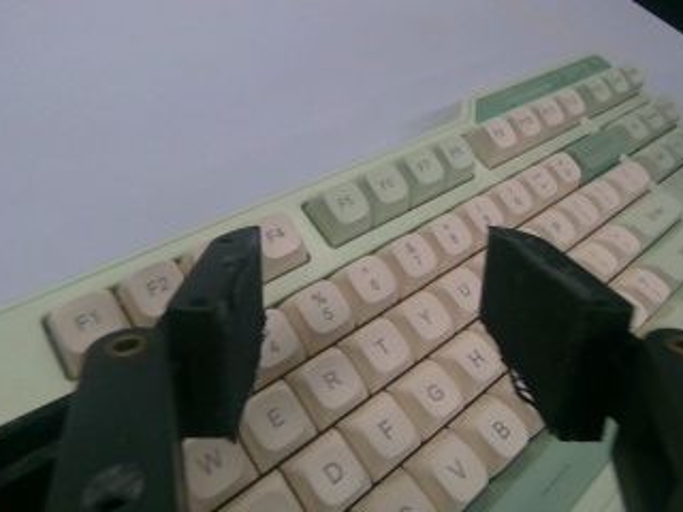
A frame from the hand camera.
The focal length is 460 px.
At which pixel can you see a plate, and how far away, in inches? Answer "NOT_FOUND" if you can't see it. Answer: NOT_FOUND
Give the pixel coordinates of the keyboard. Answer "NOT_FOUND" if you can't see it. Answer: (534, 169)
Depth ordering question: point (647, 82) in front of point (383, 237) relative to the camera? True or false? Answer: false
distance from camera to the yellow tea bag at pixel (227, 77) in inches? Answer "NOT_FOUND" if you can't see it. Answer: NOT_FOUND
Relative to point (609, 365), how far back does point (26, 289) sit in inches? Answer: 3.1
